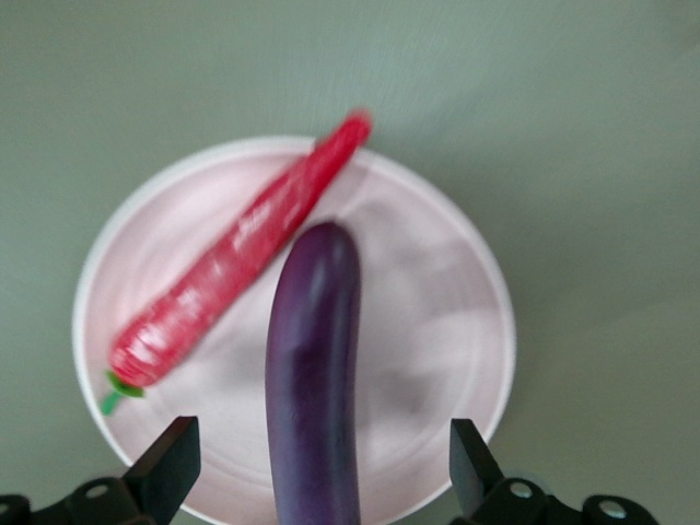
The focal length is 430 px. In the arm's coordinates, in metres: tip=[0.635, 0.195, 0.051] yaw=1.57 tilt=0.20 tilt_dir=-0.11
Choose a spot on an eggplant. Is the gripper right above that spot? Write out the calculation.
Eggplant: pixel (316, 383)
Spot straight below the gripper: (328, 417)
Gap right in the image ≈ -0.004 m
Gap up in the image ≈ 0.014 m
Image right, in the arm's axes = (cos(yaw), sin(yaw)) = (cos(1.57), sin(1.57)) = (0.001, 1.000)
Image up, in the arm's axes = (-sin(yaw), cos(yaw)) = (-1.000, 0.001)
Move = gap right * image right + gap up * image up = -0.004 * (0.001, 1.000) + 0.014 * (-1.000, 0.001) = (-0.014, -0.004) m
Target = tip + move = (0.635, 0.195) + (-0.014, -0.004) = (0.621, 0.191) m
Distance to move = sqrt((-0.014)^2 + (-0.004)^2) = 0.015 m
Lined up (within 0.02 m)? 0.015 < 0.02, so yes
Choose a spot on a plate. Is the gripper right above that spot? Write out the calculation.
Plate: pixel (439, 284)
Spot straight below the gripper: (328, 417)
Gap right in the image ≈ 0.050 m
Gap up in the image ≈ 0.042 m
Image right, in the arm's axes = (cos(yaw), sin(yaw)) = (cos(1.57), sin(1.57)) = (0.001, 1.000)
Image up, in the arm's axes = (-sin(yaw), cos(yaw)) = (-1.000, 0.001)
Move = gap right * image right + gap up * image up = 0.050 * (0.001, 1.000) + 0.042 * (-1.000, 0.001) = (-0.042, 0.050) m
Target = tip + move = (0.635, 0.195) + (-0.042, 0.050) = (0.593, 0.245) m
Distance to move = sqrt((-0.042)^2 + 0.050^2) = 0.065 m
Lined up (within 0.02 m)? 0.065 >= 0.02, so no
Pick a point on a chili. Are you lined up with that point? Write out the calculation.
Chili: pixel (235, 263)
Spot straight below the gripper: (328, 417)
Gap right in the image ≈ -0.039 m
Gap up in the image ≈ 0.058 m
Image right, in the arm's axes = (cos(yaw), sin(yaw)) = (cos(1.57), sin(1.57)) = (0.001, 1.000)
Image up, in the arm's axes = (-sin(yaw), cos(yaw)) = (-1.000, 0.001)
Move = gap right * image right + gap up * image up = -0.039 * (0.001, 1.000) + 0.058 * (-1.000, 0.001) = (-0.058, -0.039) m
Target = tip + move = (0.635, 0.195) + (-0.058, -0.039) = (0.577, 0.156) m
Distance to move = sqrt((-0.058)^2 + (-0.039)^2) = 0.070 m
Lined up (within 0.02 m)? 0.070 >= 0.02, so no
